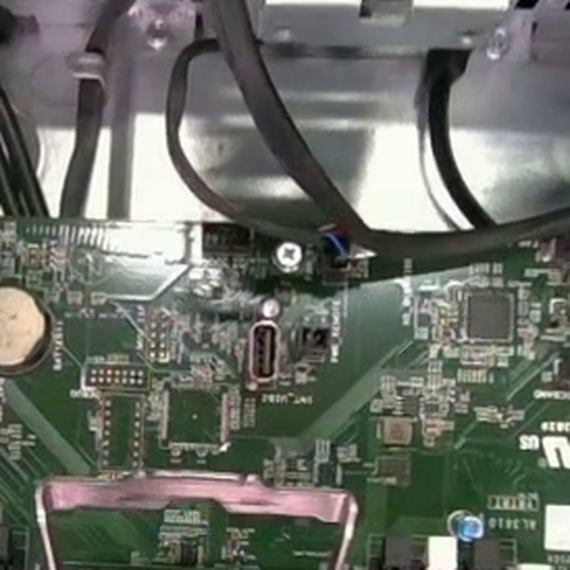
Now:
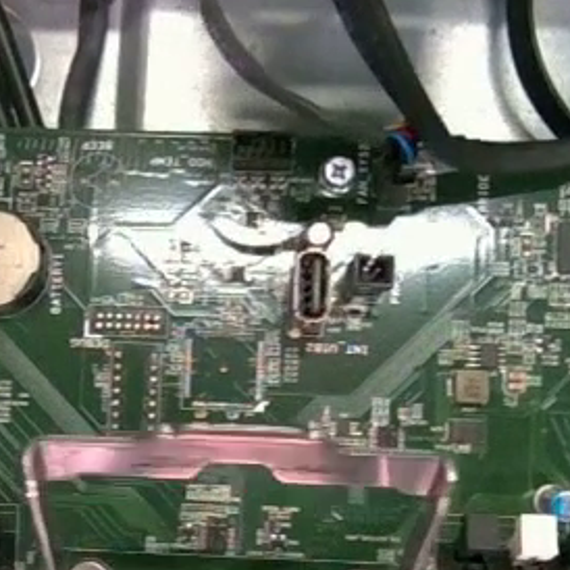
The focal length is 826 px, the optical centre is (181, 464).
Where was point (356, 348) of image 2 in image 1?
[303, 399]
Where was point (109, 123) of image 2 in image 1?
[102, 208]
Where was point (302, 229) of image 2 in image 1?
[258, 302]
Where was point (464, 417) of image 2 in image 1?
[391, 455]
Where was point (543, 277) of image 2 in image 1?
[456, 341]
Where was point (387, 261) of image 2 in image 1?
[326, 331]
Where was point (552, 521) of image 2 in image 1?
[453, 541]
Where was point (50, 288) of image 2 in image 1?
[54, 349]
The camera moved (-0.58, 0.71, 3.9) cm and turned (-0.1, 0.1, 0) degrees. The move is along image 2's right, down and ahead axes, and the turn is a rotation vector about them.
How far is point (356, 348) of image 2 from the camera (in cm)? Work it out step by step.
In image 1: (303, 399)
Lens distortion: small
Without the rotation = (303, 399) rotated by (0.1, -0.1, 0) degrees = (302, 398)
Parallax in x = 302 - 356 = -54 px
Pixels from centre = 302 - 181 = 121 px
Depth = (focal length × move right - pixels from centre × move ahead) / parallax = (826 × (-0.58) - 121 × 3.9) / (-54) = (-479.08 - 471.9) / (-54) = -950.98 / (-54) = 17.6 cm
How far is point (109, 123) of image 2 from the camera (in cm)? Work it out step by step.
In image 1: (102, 208)
Lens distortion: small
Without the rotation = (102, 208) rotated by (0.1, -0.1, 0) degrees = (101, 206)
Parallax in y = 206 - 123 = 83 px
Pixels from centre = 206 - 464 = -258 px
Depth = (focal length × move down - pixels from centre × move ahead) / parallax = (826 × 0.71 - (-258) × 3.9) / 83 = (586.46 - (-1006.2)) / 83 = 1592.66 / 83 = 19.2 cm
